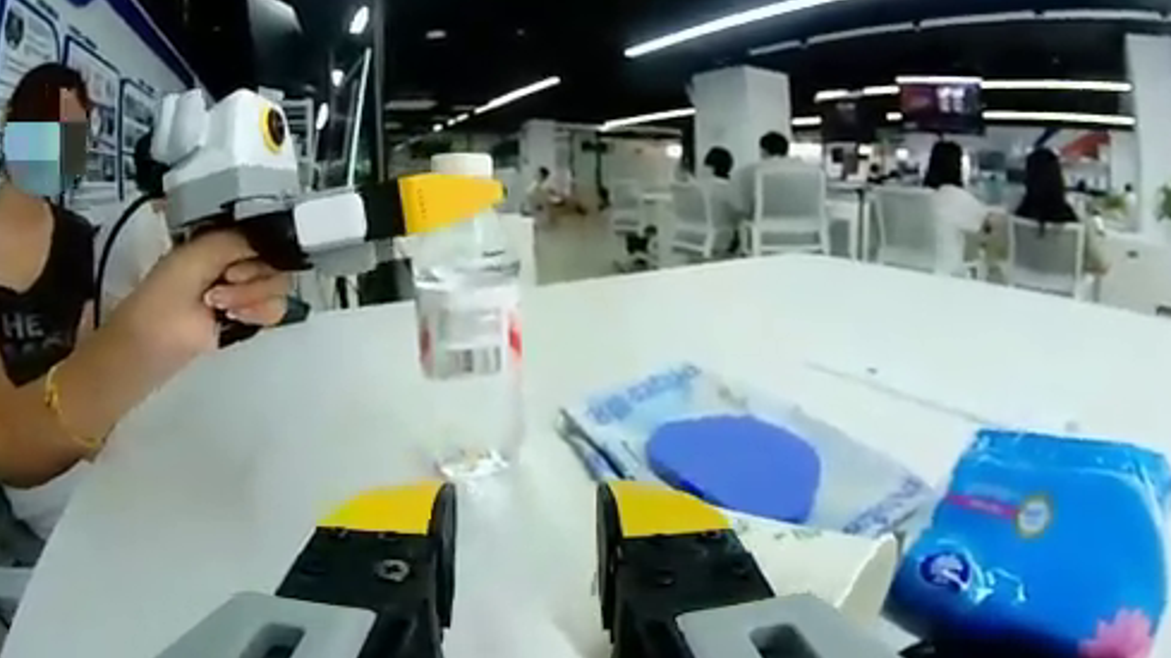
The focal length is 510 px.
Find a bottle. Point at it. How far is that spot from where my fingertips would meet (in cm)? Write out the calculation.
Where the fingertips would meet: at (557, 466), depth ≈ 12.8 cm
Bottle: at (465, 264), depth ≈ 27.4 cm
Ahead = object depth - fingertip depth = 27.4 - 12.8 = 14.6 cm
Right of the fingertips ≈ -3.8 cm
Down from the fingertips ≈ -5.3 cm
Distance = √(ahead² + right² + down²) = √(14.6² + (-3.8)² + (-5.3)²) = 16.0 cm
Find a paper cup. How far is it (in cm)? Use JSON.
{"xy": [839, 568], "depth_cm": 9.1}
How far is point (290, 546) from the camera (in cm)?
20.6
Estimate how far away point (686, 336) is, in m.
0.528
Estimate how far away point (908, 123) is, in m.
2.330
